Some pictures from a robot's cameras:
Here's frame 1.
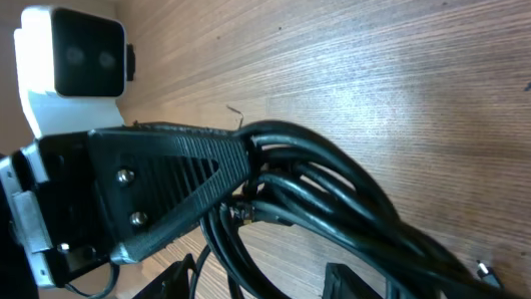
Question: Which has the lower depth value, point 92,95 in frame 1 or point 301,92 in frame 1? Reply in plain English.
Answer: Comparing point 92,95 in frame 1 with point 301,92 in frame 1, the nearer to the camera is point 92,95 in frame 1.

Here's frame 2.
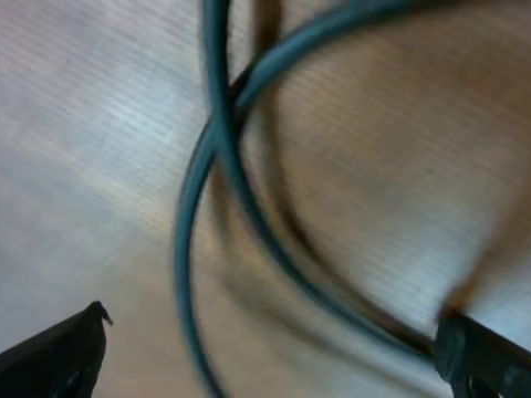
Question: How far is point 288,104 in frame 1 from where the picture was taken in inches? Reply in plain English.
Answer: The range from the camera to point 288,104 in frame 1 is 13.8 inches.

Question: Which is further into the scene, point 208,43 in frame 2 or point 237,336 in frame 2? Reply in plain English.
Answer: Ranking point 208,43 in frame 2 and point 237,336 in frame 2 by depth, the farther comes out as point 237,336 in frame 2.

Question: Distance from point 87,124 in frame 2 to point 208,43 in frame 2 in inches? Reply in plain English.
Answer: Point 208,43 in frame 2 and point 87,124 in frame 2 are 1.9 inches apart.

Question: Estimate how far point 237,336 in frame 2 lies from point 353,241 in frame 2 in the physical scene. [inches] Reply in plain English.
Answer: Point 237,336 in frame 2 lies at a distance from point 353,241 in frame 2 of about 2.7 inches.

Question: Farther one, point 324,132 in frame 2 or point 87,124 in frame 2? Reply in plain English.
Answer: For point 324,132 in frame 2 versus point 87,124 in frame 2, the deeper object is point 87,124 in frame 2.

